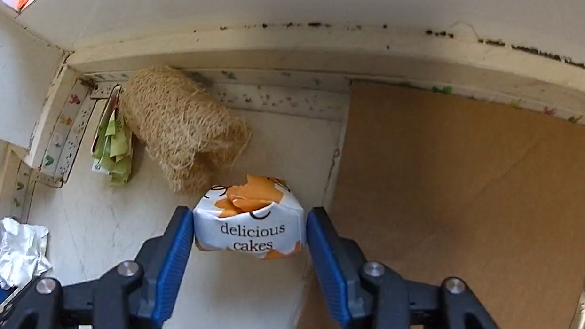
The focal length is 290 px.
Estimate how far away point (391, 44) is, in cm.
11.5
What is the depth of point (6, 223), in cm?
20.6
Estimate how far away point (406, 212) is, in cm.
11.5
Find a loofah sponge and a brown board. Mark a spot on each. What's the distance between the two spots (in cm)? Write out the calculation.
Loofah sponge: at (190, 134), depth ≈ 13.3 cm
Brown board: at (482, 193), depth ≈ 10.1 cm
Difference across the image ≈ 13.9 cm
Depth difference = 13.3 - 10.1 = 3.2 cm
Total distance = √(difference across the image² + depth difference²) = √(13.9² + 3.2²) = 14.3 cm
